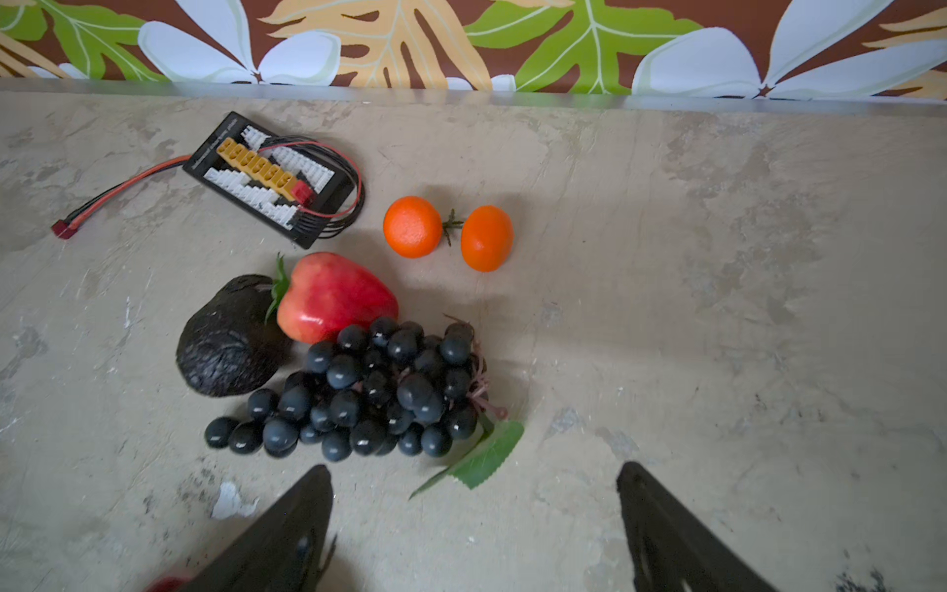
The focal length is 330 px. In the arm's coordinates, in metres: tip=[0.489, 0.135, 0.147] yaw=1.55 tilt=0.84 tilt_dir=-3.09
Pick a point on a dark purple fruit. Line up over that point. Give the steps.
Dark purple fruit: at (218, 430)
Spot straight below the gripper: (488, 458)
Gap right in the picture ~ -0.165 m
Gap up in the picture ~ 0.015 m
Picture right, in the arm's axes = (cos(yaw), sin(yaw)) = (cos(1.55), sin(1.55)) = (0.021, 1.000)
Picture up, in the arm's axes = (-sin(yaw), cos(yaw)) = (-1.000, 0.021)
Move = gap right * picture right + gap up * picture up = -0.165 * (0.021, 1.000) + 0.015 * (-1.000, 0.021) = (-0.018, -0.165) m
Target = tip + move = (0.489, 0.135) + (-0.018, -0.165) = (0.471, -0.030) m
Length of the move = sqrt((-0.018)**2 + (-0.165)**2) = 0.166 m
Lined up to begin with (within 0.02 m)? 0.166 >= 0.02, so no
